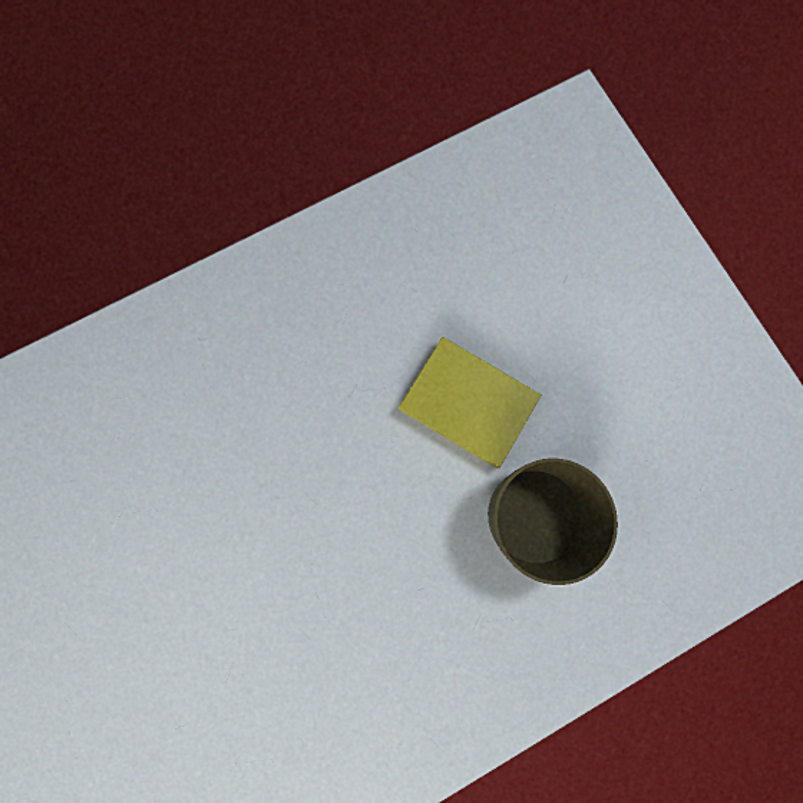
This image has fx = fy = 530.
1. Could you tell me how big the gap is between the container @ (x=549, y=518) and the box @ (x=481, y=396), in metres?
0.01m.
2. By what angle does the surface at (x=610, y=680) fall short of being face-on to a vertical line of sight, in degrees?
0 deg.
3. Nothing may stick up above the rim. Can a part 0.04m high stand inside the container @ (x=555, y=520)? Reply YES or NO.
YES.
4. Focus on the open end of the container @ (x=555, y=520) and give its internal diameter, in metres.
0.09m.
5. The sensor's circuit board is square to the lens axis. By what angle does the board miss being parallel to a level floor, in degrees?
9 deg.
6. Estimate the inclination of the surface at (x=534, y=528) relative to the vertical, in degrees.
90 deg.
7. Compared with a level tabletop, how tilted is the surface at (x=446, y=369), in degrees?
0 deg.
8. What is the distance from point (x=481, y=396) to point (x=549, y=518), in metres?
0.12m.
